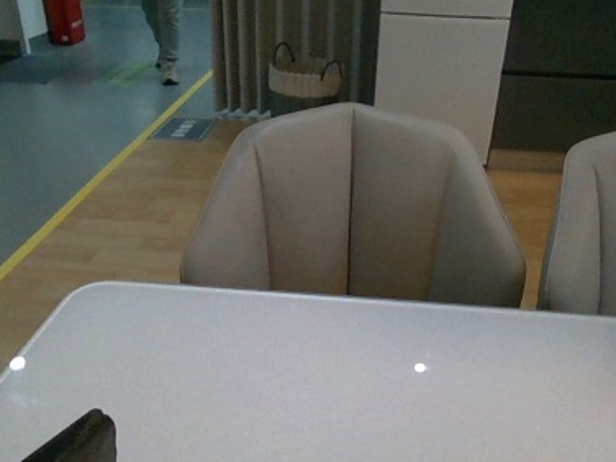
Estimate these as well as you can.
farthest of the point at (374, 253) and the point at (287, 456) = The point at (374, 253).
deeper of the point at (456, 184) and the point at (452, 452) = The point at (456, 184).
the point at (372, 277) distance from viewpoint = 0.97m.
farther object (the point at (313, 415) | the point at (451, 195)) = The point at (451, 195).
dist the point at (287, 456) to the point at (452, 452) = 0.15m.
